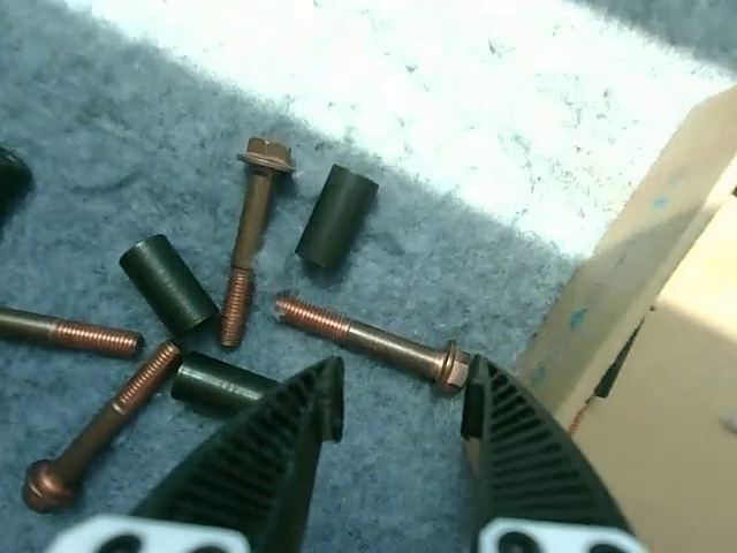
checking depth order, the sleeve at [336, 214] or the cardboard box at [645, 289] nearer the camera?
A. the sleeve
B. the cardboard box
B. the cardboard box
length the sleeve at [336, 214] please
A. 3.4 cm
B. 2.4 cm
A. 3.4 cm
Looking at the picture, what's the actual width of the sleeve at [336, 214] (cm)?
1.7 cm
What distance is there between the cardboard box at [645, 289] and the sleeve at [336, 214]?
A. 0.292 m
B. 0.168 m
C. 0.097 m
C. 0.097 m
